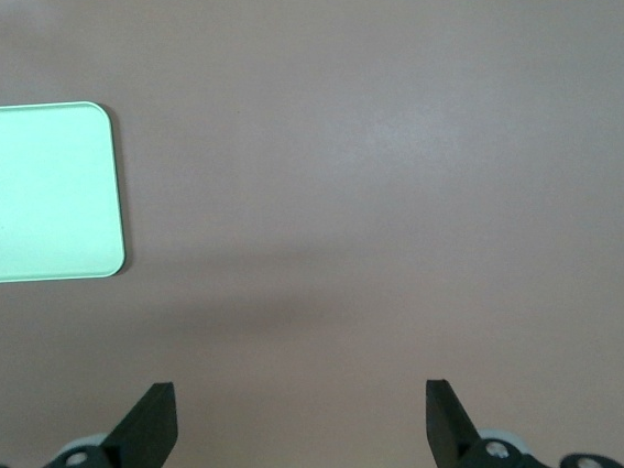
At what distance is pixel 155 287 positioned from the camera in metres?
0.682

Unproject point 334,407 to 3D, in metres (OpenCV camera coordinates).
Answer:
(0.036, 0.282, 0.689)

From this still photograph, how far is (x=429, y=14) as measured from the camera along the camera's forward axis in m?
0.606

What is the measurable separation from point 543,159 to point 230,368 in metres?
0.583

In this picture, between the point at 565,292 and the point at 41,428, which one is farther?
the point at 41,428

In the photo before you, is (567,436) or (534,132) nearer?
(534,132)

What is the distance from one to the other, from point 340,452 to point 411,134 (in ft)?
1.710

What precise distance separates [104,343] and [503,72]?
74.8 cm

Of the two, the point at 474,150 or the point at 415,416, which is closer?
the point at 474,150

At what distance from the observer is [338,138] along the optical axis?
63.6cm

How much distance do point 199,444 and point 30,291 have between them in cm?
36.9

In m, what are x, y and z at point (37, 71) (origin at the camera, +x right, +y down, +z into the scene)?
(-0.411, -0.245, 0.651)

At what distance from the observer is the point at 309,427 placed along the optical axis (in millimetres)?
695

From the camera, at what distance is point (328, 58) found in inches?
24.53

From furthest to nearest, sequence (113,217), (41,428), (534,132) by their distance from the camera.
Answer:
(41,428) > (113,217) > (534,132)

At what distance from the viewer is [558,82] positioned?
1.987 ft

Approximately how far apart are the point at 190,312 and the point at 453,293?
415mm

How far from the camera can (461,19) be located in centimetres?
60.4

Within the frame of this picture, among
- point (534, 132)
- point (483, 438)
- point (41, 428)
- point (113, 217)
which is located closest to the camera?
point (483, 438)

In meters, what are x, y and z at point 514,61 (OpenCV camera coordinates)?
(0.297, -0.253, 0.606)

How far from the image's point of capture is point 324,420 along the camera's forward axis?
2.271 feet

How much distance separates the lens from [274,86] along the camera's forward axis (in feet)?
2.075

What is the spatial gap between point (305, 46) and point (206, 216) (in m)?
0.294
